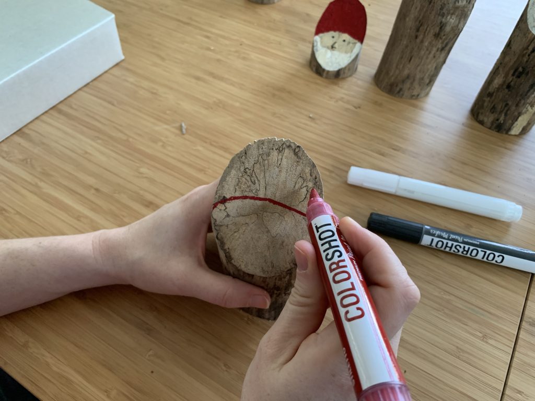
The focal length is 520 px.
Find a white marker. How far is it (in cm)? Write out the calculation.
Location: (435, 194)
Edges: (347, 175), (520, 213)
Size in the image = √((520 - 347)² + (213 - 175)²) = 177 px
True size ≈ 13.9 cm
Distance from the camera = focal length · true size / size in the image = 520 · 13.9 / 177 = 40.8 cm
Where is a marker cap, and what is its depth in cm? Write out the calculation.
Location: (395, 227)
Edges: (368, 220), (421, 234)
Size in the image = √((421 - 368)² + (234 - 220)²) = 55 px
True size ≈ 4.0 cm
Distance from the camera = focal length · true size / size in the image = 520 · 4.0 / 55 = 37.8 cm
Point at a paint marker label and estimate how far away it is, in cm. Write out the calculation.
Location: (352, 308)
Edges: (320, 216), (379, 381)
Size in the image = √((379 - 320)² + (381 - 216)²) = 175 px
True size ≈ 8.1 cm
Distance from the camera = focal length · true size / size in the image = 520 · 8.1 / 175 = 24.1 cm
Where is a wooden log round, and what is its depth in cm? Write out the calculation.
Location: (265, 216)
Edges: (255, 314), (271, 138)
Size in the image = √((271 - 255)² + (314 - 138)²) = 177 px
True size ≈ 10.4 cm
Distance from the camera = focal length · true size / size in the image = 520 · 10.4 / 177 = 30.6 cm
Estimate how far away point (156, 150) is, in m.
0.438
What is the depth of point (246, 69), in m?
0.516
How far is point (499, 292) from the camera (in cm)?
36.7
